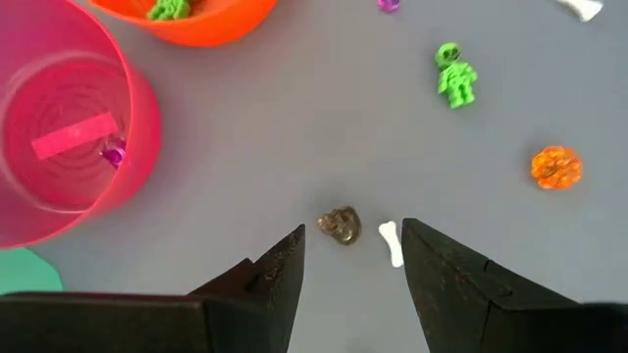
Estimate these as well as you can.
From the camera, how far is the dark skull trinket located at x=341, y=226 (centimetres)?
Approximately 16.9 centimetres.
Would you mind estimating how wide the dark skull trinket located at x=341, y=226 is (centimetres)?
Approximately 1.9 centimetres.
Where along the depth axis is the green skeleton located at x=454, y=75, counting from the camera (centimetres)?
Approximately 17.2 centimetres.
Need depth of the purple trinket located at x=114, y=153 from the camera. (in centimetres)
Approximately 17.8 centimetres.
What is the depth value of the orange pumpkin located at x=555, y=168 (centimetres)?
Approximately 17.1 centimetres.
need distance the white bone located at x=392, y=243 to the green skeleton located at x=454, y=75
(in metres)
Approximately 0.098 metres.
